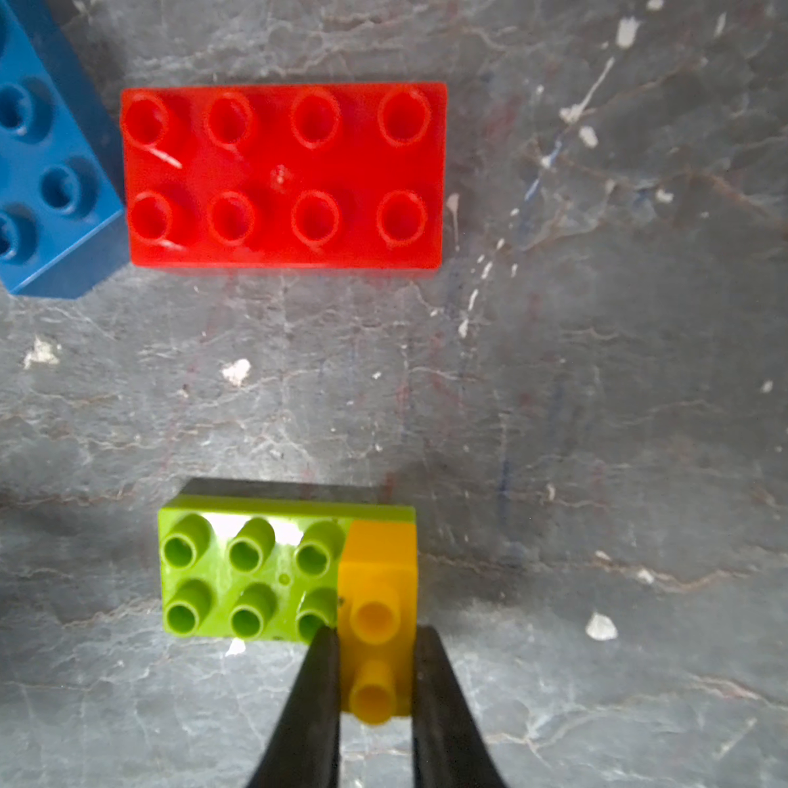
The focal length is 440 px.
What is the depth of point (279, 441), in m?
0.109
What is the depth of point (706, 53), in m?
0.091
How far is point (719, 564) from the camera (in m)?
0.106
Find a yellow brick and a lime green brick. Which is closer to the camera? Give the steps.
Yellow brick: pixel (377, 576), depth ≈ 8.5 cm
Lime green brick: pixel (251, 556), depth ≈ 10.5 cm
Comparison: 8.5 < 10.5
Answer: yellow brick
